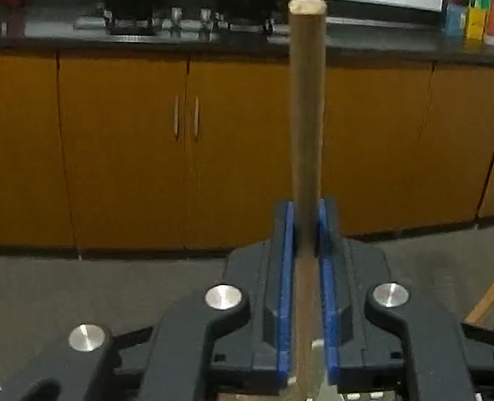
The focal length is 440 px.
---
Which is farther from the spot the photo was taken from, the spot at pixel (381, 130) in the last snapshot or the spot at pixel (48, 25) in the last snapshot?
the spot at pixel (381, 130) in the last snapshot

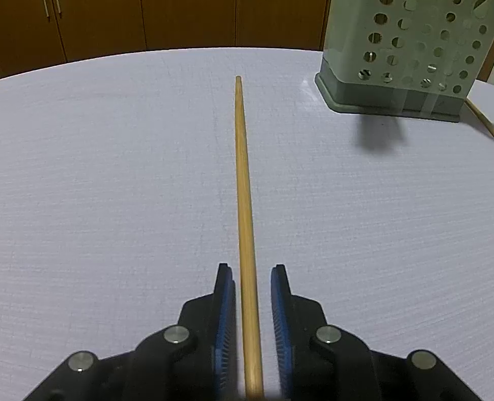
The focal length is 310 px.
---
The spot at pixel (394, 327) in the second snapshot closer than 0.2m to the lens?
yes

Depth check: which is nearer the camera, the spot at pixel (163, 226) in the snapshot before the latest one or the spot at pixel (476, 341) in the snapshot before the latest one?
the spot at pixel (476, 341) in the snapshot before the latest one

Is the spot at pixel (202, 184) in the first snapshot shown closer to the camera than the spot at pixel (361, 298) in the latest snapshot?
no

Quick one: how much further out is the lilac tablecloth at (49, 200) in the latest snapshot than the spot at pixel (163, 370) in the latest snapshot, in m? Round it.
0.1m

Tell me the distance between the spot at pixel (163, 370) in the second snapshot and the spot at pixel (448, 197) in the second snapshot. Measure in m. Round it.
0.2m

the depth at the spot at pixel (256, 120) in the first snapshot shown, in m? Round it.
1.3m

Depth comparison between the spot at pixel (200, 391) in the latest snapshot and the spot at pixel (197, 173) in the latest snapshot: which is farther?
the spot at pixel (197, 173) in the latest snapshot

